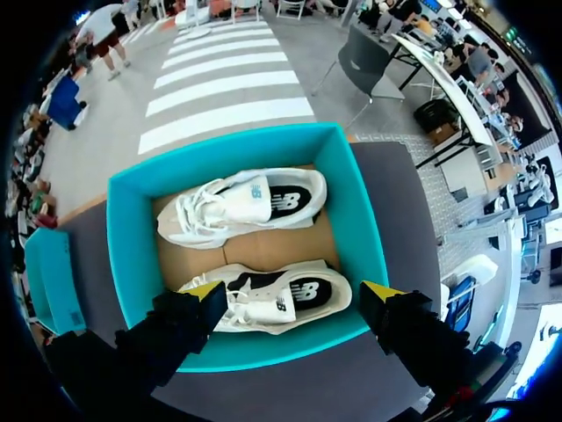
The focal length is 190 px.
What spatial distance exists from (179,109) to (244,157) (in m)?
1.503

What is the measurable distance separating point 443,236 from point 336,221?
156.1cm

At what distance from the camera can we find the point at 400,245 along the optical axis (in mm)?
388

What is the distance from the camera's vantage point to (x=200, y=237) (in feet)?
0.827

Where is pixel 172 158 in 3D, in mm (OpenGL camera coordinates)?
(-167, 80, -207)

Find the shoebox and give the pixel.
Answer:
[133,255]

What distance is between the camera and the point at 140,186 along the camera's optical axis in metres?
0.236

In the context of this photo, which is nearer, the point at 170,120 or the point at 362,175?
the point at 362,175

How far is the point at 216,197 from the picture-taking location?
0.803 ft

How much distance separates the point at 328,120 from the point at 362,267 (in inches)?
55.39

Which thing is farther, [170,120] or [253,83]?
[253,83]

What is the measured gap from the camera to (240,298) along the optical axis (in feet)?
0.736

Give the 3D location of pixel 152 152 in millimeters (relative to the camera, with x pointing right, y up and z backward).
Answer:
(-1098, 497, -1069)

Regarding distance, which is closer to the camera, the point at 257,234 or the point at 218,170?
the point at 218,170

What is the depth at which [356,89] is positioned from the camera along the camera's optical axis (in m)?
1.515

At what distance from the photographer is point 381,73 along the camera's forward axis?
0.722 metres

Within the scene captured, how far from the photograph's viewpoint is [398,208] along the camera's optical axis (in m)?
0.405

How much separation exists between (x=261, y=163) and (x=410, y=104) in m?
2.399
